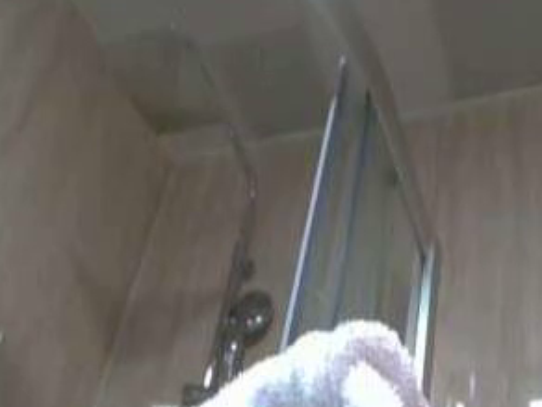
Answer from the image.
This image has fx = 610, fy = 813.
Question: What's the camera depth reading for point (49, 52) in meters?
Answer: 1.51 m

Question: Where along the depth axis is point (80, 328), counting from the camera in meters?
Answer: 1.50 m

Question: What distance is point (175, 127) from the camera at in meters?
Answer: 1.38 m

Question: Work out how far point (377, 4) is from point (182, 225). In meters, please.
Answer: 0.69 m

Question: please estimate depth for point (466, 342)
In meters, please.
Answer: 1.14 m

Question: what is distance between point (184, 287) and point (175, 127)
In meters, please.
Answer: 0.34 m

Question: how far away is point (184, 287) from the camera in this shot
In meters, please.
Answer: 1.56 m

